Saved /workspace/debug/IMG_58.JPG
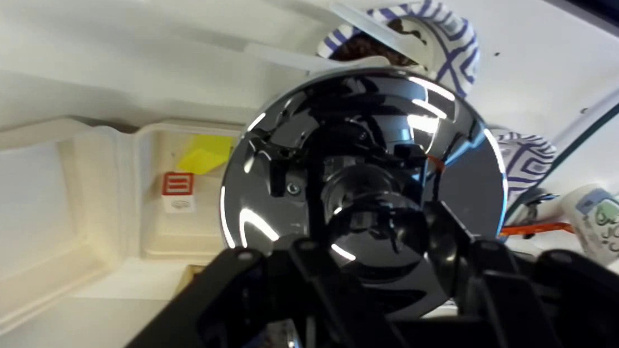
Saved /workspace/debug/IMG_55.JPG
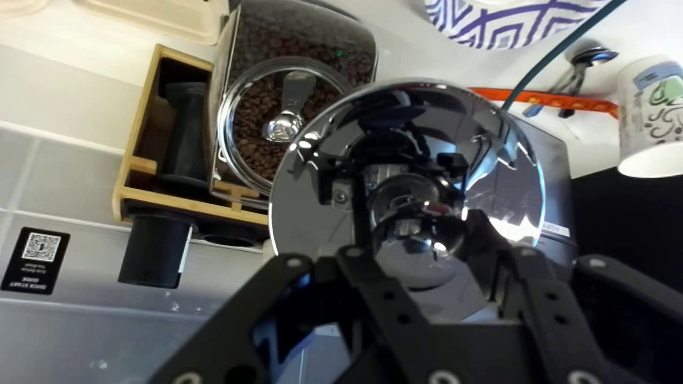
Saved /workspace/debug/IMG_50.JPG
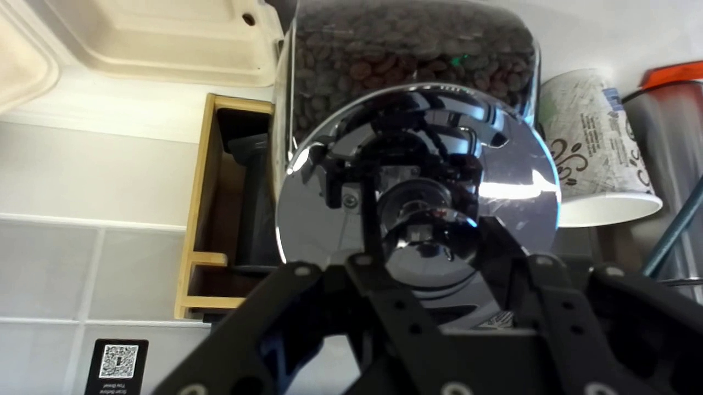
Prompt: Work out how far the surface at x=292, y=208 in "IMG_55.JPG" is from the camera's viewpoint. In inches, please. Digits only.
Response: 7.5

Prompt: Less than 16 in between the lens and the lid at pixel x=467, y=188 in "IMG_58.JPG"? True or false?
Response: True.

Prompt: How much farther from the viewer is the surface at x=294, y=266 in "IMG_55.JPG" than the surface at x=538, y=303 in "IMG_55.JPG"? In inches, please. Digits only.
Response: 0.9

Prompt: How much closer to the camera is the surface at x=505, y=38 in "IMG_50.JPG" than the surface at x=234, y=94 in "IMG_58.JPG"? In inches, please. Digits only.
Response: 6.2

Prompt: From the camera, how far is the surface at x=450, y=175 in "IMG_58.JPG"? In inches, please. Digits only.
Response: 7.4

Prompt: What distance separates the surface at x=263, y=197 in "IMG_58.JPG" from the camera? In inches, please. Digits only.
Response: 7.4

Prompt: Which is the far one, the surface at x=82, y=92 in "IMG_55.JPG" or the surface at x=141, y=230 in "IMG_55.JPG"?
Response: surface at x=82, y=92 in "IMG_55.JPG"

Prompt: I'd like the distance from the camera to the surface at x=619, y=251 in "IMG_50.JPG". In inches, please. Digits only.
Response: 14.4

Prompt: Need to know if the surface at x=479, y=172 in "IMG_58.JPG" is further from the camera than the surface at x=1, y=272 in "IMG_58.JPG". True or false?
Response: False.

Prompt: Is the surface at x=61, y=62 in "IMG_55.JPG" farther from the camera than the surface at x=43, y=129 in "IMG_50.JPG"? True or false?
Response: True.

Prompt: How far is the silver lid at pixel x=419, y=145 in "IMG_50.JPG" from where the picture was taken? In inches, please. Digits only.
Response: 7.0

